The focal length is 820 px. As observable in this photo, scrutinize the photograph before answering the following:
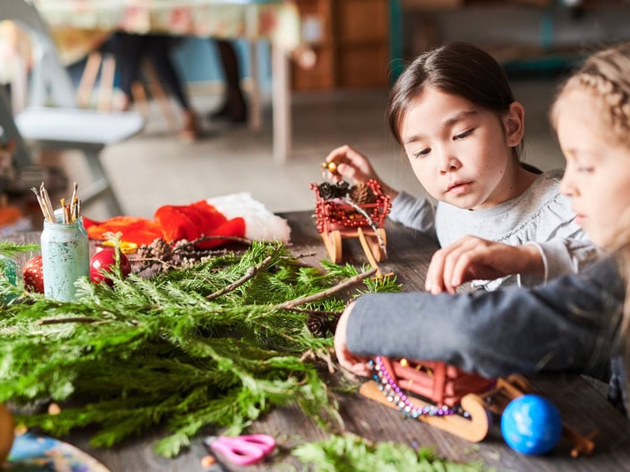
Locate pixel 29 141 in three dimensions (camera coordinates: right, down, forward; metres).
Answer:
(-1.18, -0.39, 3.44)

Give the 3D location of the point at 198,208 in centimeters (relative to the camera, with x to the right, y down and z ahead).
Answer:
(-20, -5, 145)

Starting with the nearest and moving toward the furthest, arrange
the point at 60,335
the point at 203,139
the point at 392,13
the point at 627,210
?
the point at 627,210 → the point at 60,335 → the point at 203,139 → the point at 392,13

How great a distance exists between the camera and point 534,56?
6217 millimetres

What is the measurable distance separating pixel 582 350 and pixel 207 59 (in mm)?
5697

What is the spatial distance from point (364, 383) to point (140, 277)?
43 cm

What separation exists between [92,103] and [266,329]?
196 inches

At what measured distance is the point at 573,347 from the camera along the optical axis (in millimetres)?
789

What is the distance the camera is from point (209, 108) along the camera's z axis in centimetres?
586

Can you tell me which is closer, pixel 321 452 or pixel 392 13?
pixel 321 452

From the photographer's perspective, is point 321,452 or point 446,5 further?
point 446,5

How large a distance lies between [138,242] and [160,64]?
388 centimetres

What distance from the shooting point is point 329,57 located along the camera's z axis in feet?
20.6

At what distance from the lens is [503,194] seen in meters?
1.34

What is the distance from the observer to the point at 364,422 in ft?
2.80

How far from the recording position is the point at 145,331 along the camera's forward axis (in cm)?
91

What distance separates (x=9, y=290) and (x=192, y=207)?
1.53 feet

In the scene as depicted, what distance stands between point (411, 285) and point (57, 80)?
256 cm

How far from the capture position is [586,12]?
655cm

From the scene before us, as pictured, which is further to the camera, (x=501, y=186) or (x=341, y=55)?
(x=341, y=55)

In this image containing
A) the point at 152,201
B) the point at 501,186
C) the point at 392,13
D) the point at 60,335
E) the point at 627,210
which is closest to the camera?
the point at 627,210

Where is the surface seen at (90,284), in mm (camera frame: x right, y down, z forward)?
(-285, 61, 1051)

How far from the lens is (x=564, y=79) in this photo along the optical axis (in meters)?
0.90
